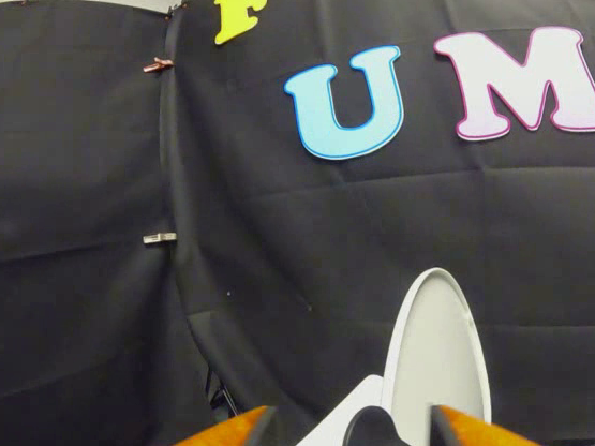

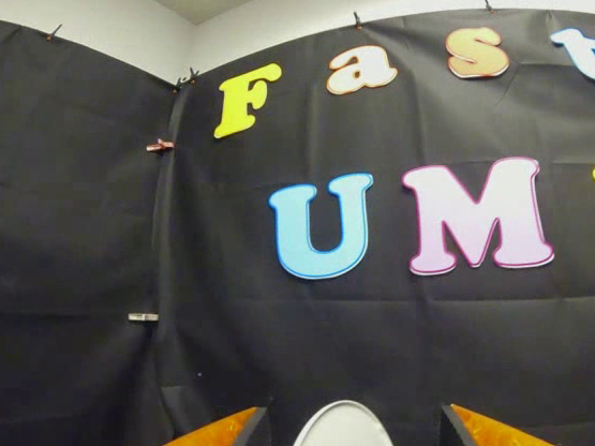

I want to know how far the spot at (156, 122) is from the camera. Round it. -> 146 centimeters
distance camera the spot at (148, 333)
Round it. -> 116 centimeters
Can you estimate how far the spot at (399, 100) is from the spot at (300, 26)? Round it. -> 85 centimeters
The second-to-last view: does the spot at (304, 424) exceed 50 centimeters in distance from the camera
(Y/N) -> Y
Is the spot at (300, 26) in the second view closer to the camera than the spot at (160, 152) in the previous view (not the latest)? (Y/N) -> N
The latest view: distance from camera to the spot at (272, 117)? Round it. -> 123 centimeters
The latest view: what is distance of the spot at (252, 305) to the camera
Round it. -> 101 centimeters
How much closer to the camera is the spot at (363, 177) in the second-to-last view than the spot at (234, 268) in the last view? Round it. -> 28 centimeters
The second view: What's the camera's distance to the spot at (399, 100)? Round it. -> 102 centimeters
